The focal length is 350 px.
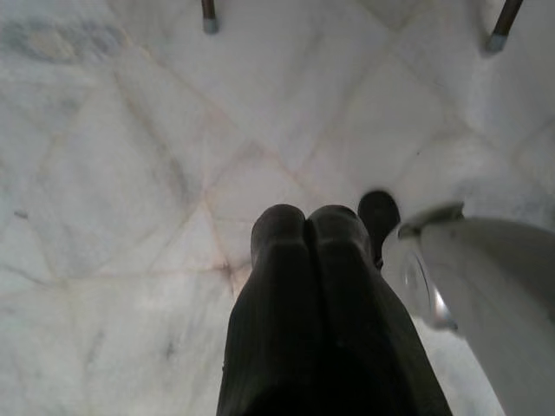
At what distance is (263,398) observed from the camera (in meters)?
0.069

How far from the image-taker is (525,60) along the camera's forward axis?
55.3 cm

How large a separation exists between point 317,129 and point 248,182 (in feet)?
0.498

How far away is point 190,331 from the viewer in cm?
68.5

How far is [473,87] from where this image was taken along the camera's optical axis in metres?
0.568

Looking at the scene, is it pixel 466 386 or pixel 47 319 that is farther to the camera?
pixel 47 319

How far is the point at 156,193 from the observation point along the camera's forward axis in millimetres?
664

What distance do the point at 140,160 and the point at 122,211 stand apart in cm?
10.3

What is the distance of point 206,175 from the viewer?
64.5 cm

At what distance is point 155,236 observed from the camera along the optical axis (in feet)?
2.212

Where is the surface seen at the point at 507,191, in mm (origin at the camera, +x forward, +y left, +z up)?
(579, -369, 25)

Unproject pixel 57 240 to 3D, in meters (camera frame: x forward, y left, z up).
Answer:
(0.710, 0.448, -0.066)

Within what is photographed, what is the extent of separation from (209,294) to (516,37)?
2.190 ft

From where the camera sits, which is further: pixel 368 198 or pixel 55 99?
pixel 55 99

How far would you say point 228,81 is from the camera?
0.620 metres

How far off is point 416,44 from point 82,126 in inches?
24.10

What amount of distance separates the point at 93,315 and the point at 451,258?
72.1 cm

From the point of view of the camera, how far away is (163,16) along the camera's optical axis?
2.050 feet

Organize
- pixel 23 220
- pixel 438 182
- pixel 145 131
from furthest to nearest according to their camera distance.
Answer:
pixel 23 220
pixel 145 131
pixel 438 182

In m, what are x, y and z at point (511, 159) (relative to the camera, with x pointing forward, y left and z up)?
(0.573, -0.371, 0.077)

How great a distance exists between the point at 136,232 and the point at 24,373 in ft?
1.384

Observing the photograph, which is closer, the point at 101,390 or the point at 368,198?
the point at 368,198

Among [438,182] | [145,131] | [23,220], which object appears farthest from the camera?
[23,220]
